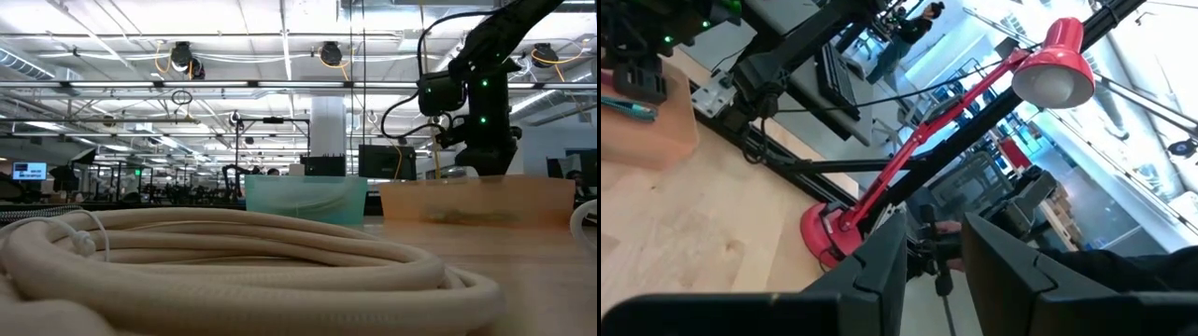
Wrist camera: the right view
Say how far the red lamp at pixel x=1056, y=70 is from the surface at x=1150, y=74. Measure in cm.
about 428.1 centimeters
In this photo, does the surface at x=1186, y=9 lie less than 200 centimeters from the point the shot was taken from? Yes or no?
no
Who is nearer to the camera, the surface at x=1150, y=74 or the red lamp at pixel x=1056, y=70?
the red lamp at pixel x=1056, y=70
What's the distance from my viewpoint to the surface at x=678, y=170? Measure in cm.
about 49.8 centimeters
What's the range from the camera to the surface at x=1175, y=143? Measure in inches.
about 172.7 inches
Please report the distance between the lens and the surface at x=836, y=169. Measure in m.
about 0.690 meters
